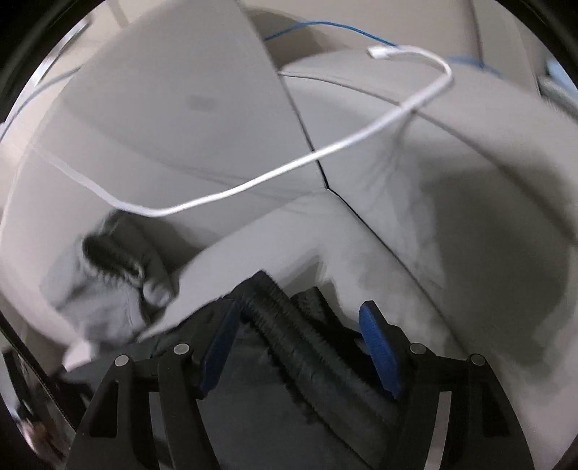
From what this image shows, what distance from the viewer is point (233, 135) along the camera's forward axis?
29.5 cm

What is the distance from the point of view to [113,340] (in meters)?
0.285

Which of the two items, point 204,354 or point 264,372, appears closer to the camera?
point 204,354

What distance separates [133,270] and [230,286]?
6.60 inches

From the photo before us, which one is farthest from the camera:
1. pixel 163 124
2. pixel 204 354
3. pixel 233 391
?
pixel 163 124

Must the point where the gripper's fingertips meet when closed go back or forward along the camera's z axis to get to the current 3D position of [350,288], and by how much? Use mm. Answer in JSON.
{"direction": "forward", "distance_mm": 112}

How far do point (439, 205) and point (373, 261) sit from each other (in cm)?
14.4

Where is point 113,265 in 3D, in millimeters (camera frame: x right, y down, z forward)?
(-278, 29, 261)

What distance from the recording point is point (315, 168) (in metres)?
0.320

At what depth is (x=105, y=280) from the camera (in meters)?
0.260

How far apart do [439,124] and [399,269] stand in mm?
182

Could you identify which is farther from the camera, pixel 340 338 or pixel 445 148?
pixel 340 338

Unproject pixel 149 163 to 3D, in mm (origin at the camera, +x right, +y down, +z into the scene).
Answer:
(-224, -128, 275)

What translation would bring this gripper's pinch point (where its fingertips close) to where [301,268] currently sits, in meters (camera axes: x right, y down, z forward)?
(0.007, -0.010, 0.143)

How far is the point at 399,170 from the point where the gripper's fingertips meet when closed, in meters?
0.112

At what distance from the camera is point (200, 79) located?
0.227m

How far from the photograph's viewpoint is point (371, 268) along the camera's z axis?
0.806 ft

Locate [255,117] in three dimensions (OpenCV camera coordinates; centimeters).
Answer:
(-5.6, -18.9, 28.7)

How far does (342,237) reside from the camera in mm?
281

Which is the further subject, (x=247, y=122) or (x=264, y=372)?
(x=247, y=122)

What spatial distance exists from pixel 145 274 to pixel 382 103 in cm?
37.2

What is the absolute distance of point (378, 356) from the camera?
8.1 centimetres

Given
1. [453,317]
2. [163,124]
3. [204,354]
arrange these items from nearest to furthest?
[204,354] < [453,317] < [163,124]

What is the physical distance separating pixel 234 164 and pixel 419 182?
0.910 ft

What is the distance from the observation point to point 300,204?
1.110ft

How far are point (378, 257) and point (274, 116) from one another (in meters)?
0.245

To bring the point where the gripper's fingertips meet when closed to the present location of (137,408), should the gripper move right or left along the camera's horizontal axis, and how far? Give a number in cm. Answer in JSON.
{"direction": "left", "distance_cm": 5.2}
